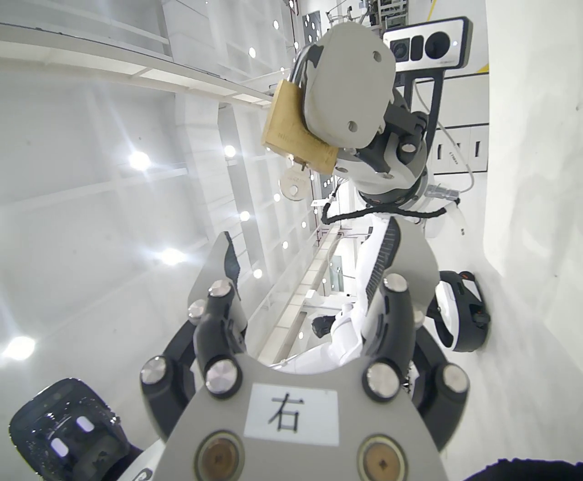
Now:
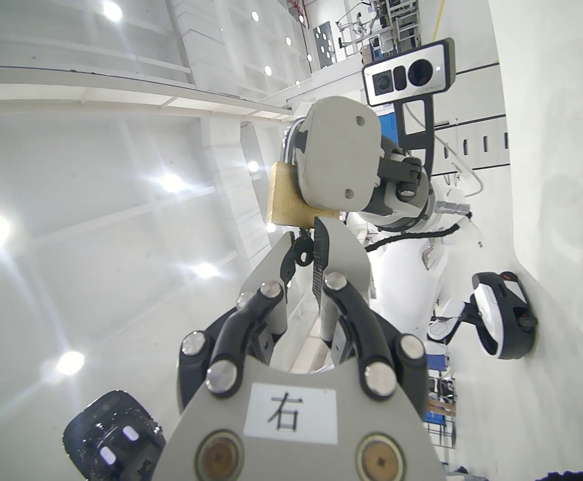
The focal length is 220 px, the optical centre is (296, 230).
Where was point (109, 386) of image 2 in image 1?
[61, 373]
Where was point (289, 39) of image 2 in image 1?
[277, 23]
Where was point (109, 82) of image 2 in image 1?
[76, 43]
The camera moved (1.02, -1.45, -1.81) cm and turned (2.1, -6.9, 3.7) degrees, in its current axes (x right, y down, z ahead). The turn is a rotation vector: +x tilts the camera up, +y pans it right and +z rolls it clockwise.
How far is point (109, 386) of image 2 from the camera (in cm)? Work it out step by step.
In image 1: (61, 373)
Lens distortion: too large to triangulate
Estimated depth ≈ 224.3 cm
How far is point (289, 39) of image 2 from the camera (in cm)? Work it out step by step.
In image 1: (277, 23)
Lens distortion: too large to triangulate
Estimated depth ≈ 598.2 cm
